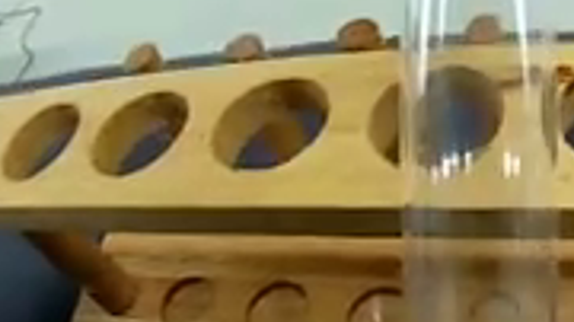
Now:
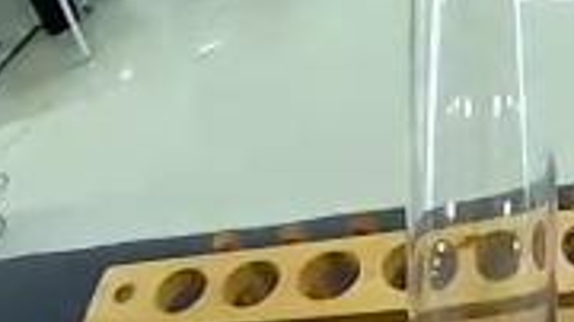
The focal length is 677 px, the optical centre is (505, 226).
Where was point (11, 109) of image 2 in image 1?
out of view
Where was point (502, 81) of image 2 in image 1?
moved
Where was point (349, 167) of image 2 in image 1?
[397, 10]
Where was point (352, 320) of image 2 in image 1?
[301, 220]
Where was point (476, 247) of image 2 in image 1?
moved
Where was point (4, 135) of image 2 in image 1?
out of view
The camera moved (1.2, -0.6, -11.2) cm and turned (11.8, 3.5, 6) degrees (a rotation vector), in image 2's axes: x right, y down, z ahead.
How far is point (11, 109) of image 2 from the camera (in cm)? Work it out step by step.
In image 1: out of view, so can't triangulate
Depth ≈ 243.8 cm
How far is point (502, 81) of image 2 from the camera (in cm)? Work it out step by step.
In image 1: it moved, so can't triangulate
Depth ≈ 9.4 cm
